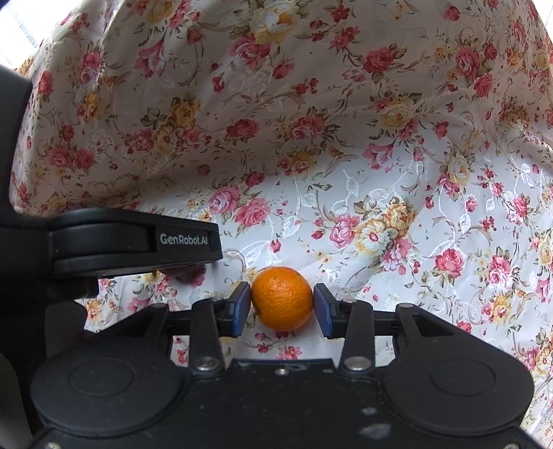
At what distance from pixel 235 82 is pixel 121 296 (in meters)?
0.207

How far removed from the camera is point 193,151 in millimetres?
210

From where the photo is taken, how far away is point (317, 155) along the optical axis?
21.2 centimetres

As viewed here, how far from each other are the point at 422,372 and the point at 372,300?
5.15 inches

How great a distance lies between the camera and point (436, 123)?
0.603ft

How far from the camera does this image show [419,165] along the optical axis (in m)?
0.193

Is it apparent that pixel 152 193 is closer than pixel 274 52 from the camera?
No

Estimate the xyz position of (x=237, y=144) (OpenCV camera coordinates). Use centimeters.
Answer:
(-4.1, -7.1, 21.3)

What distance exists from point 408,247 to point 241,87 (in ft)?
0.555

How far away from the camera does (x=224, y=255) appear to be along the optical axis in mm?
203

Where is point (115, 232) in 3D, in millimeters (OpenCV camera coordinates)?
(-51, 2, 66)

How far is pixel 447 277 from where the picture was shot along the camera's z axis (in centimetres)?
16.9

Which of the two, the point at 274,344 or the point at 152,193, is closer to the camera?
the point at 274,344

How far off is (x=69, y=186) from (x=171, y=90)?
0.569 ft

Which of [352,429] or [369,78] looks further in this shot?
[369,78]

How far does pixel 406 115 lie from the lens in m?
0.183

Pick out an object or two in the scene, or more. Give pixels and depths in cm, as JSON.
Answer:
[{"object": "floral cloth", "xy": [397, 242], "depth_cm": 18.5}]

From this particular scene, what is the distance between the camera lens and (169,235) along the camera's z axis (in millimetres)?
91
